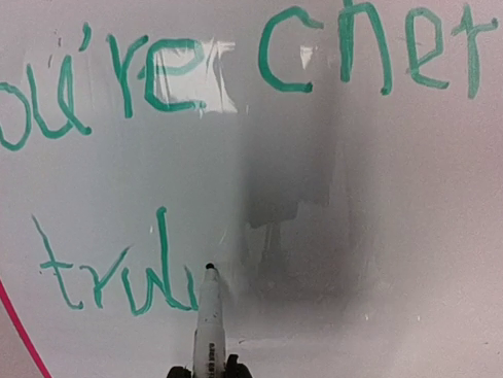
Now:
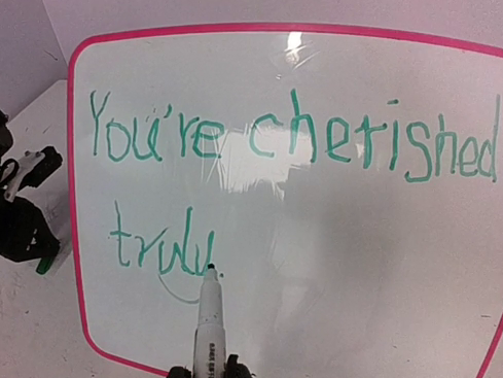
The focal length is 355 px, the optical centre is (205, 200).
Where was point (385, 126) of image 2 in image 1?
[495, 23]
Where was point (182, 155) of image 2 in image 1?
[127, 114]
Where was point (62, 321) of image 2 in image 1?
[24, 364]
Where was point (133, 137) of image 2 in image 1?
[32, 101]
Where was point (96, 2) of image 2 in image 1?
out of view
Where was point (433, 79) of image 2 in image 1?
out of view
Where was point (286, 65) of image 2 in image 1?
out of view
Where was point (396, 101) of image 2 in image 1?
out of view
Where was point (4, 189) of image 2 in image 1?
moved
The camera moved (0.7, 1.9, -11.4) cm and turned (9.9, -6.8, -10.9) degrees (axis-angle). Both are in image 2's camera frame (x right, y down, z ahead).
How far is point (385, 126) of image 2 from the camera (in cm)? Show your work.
In image 1: (495, 23)
Lens distortion: too large to triangulate
Estimated depth ≈ 18.8 cm
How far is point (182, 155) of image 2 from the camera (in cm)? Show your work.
In image 1: (127, 114)
Lens distortion: small
With the camera's turn undone = (127, 114) rotated by (-9.9, 6.8, 10.9) degrees = (183, 169)
Parallax in y = 169 − 155 = 14 px
Pixels from centre = 169 − 200 = -31 px
Depth = (focal length × move down − pixels from centre × move ahead) ÷ parallax = (355 × 1.9 − (-31) × (-11.4)) ÷ 14 = (674.5 − 353.4) ÷ 14 = 321.1 ÷ 14 = 22.9 cm
